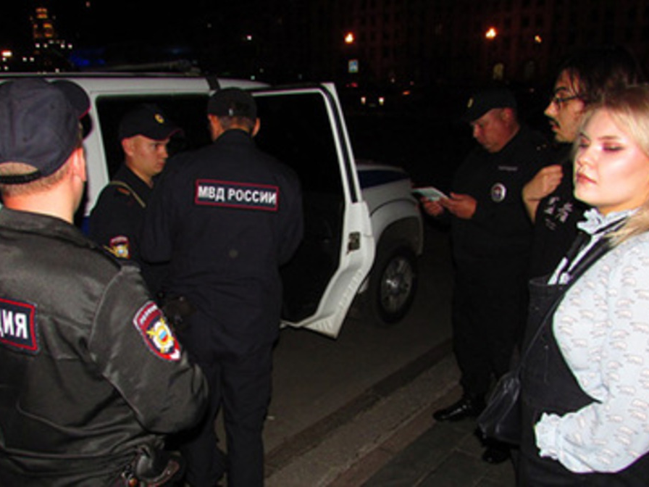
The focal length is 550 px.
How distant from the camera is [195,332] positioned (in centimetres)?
260

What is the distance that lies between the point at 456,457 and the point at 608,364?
2.02 m

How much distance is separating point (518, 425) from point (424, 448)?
5.25 feet

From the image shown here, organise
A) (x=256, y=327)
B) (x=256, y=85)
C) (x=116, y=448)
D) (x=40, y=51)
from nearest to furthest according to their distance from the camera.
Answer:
(x=116, y=448) < (x=256, y=327) < (x=256, y=85) < (x=40, y=51)

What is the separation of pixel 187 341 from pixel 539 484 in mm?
1622

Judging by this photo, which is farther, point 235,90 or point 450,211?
point 450,211

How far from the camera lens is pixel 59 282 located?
1.24 m

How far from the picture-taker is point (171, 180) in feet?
8.45

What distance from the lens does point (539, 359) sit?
1703 mm

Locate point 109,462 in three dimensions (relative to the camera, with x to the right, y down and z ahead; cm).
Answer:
(-57, 58, 142)

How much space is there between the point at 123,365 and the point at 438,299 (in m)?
4.96

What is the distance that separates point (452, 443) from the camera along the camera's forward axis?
11.2ft

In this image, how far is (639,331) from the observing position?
1428 millimetres

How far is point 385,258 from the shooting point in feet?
15.9

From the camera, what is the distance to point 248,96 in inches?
109

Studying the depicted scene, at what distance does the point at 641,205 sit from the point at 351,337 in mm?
3591

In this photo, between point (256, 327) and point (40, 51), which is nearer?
point (256, 327)

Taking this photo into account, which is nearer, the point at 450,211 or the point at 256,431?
the point at 256,431

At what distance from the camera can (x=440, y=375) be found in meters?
4.32

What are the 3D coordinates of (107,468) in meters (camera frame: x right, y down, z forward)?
(-0.58, 0.60, 1.42)

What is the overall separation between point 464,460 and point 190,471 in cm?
158

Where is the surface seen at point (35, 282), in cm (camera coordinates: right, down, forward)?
(-68, 9, 125)

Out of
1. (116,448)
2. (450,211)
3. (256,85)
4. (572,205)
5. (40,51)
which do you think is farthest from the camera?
(40,51)
